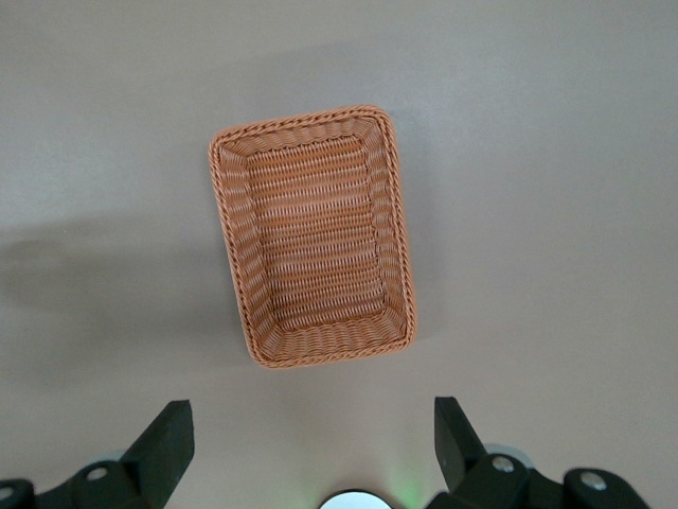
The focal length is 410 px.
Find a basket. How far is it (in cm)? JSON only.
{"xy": [307, 185], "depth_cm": 59.3}
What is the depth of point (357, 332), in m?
0.615
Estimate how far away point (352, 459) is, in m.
0.686
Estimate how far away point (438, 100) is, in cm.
56.9
